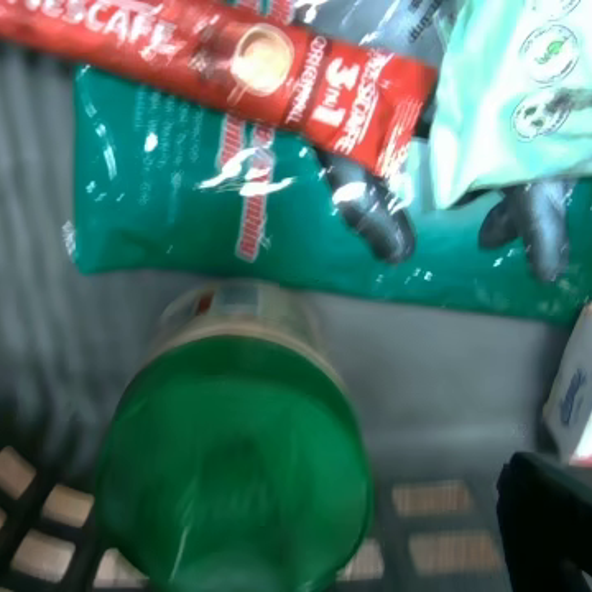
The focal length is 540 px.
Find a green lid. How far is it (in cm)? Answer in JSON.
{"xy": [235, 484], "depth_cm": 12.0}
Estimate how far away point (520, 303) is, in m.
0.18
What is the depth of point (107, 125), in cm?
16.6
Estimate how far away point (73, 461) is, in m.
0.21
